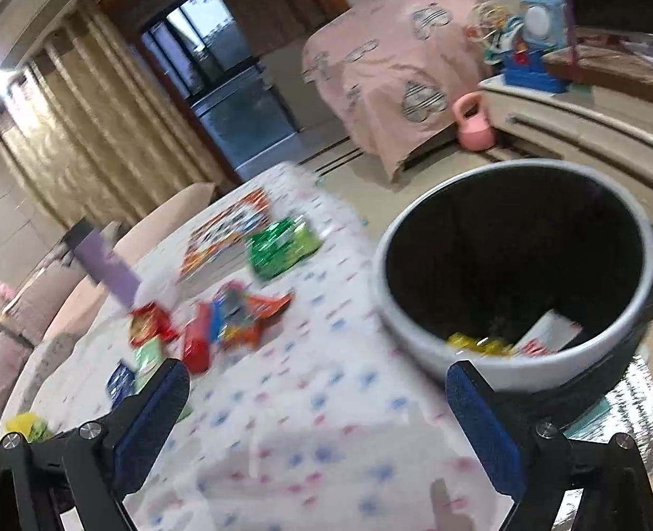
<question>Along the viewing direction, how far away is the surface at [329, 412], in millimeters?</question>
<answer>Maybe 190 mm.</answer>
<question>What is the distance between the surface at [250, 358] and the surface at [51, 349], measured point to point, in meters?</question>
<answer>approx 1.777 m</answer>
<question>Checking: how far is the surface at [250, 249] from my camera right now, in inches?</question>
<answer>It's 13.6 in away.</answer>
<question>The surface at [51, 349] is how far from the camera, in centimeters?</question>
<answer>Depth: 125.5 cm.</answer>
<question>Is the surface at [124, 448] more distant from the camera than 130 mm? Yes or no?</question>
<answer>no</answer>
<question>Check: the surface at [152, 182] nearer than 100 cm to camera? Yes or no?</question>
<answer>no</answer>
